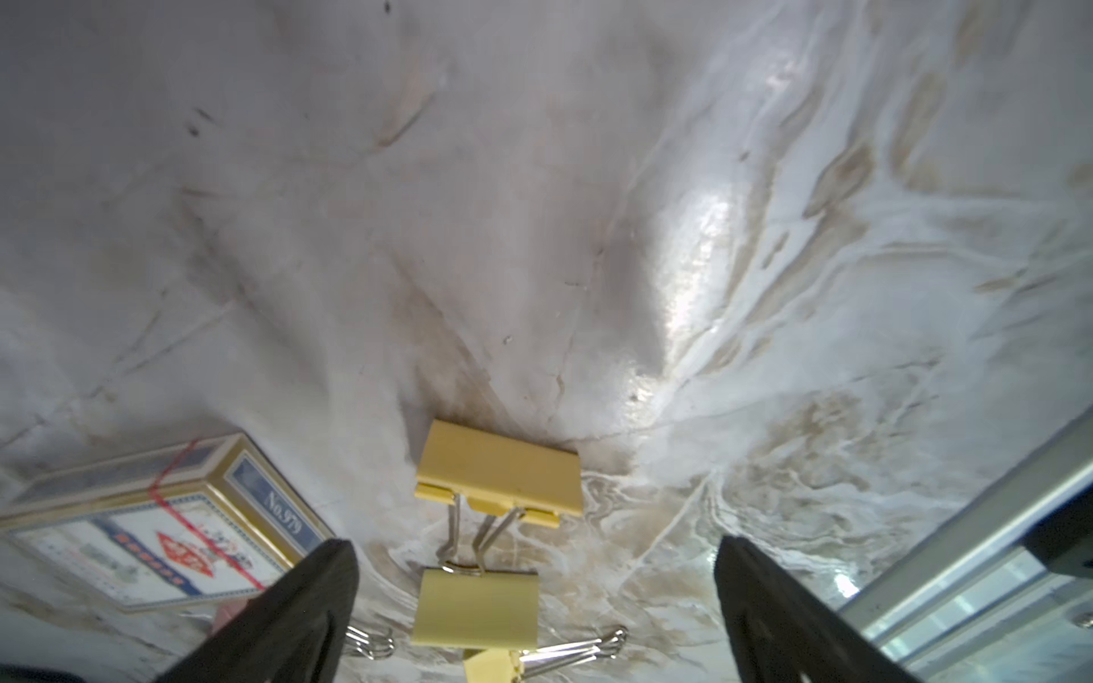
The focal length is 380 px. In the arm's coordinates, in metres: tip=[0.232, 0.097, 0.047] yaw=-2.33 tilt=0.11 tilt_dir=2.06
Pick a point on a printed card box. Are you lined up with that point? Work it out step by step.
Printed card box: pixel (89, 518)
Where the gripper would land: (544, 467)
Gap right in the picture ≈ -0.143 m
Gap up in the picture ≈ -0.015 m
Picture right, in the arm's axes = (cos(yaw), sin(yaw)) = (cos(-2.33), sin(-2.33)) = (-0.688, -0.725)
Picture up, in the arm's axes = (-sin(yaw), cos(yaw)) = (0.725, -0.688)
Move = gap right × picture right + gap up × picture up = -0.143 × (-0.688, -0.725) + (-0.015) × (0.725, -0.688) = (0.088, 0.114) m
New position = tip + move = (0.232, 0.097) + (0.088, 0.114) = (0.320, 0.211) m
Length of the move = √(0.088² + 0.114²) = 0.144 m
Lined up (within 0.02 m)? 0.144 ≥ 0.02, so no
